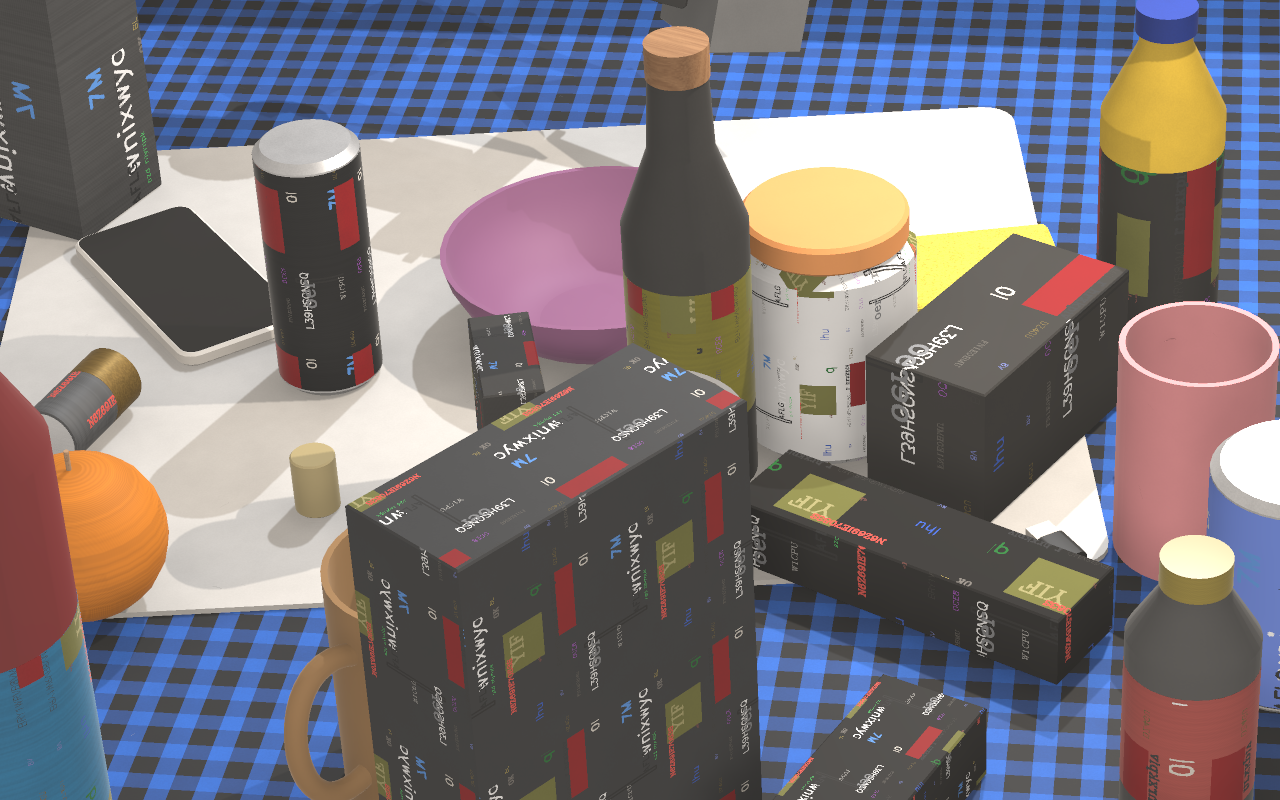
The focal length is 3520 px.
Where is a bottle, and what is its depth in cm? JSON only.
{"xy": [688, 229], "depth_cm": 160.3}
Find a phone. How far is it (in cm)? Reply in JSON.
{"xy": [182, 284], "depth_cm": 185.6}
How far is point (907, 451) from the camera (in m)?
1.657
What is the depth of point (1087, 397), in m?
1.700
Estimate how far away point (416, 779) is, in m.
1.390
